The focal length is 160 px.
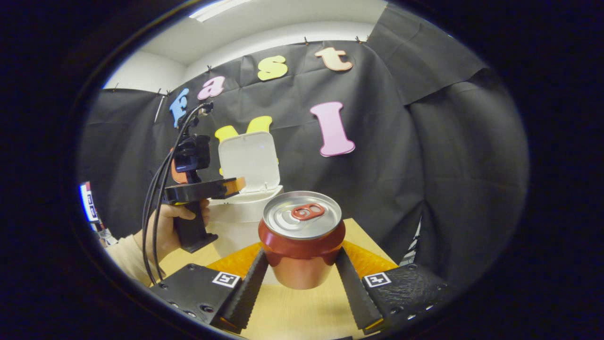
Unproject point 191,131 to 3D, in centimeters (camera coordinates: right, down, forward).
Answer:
(-72.8, -31.8, 74.9)

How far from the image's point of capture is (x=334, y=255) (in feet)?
0.34

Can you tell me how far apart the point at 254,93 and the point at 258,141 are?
559mm

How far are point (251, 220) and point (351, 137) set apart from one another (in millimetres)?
594

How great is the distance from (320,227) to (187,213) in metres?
0.20

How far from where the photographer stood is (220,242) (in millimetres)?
284

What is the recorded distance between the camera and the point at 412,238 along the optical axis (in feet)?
2.15

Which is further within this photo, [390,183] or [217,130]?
[217,130]

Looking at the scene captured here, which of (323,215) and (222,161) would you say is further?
(222,161)

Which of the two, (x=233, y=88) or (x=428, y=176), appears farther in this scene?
(x=233, y=88)

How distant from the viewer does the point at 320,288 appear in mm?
290

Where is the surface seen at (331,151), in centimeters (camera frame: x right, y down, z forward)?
(13.1, -12.2, 67.5)

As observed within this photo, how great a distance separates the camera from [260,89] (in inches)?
29.25

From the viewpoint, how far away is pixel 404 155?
630 millimetres

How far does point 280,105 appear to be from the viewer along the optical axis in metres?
0.73

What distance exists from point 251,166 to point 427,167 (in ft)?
2.56

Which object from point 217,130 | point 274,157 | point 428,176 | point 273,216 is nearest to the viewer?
point 273,216

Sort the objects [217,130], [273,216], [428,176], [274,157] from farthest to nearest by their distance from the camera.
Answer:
[217,130] → [428,176] → [274,157] → [273,216]

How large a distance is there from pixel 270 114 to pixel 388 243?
104.7 centimetres

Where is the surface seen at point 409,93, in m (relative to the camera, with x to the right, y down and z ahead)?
(0.538, -0.467, 0.506)

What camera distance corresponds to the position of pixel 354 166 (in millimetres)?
688

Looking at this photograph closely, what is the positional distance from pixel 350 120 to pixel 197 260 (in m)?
0.99

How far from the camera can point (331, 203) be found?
0.11 meters
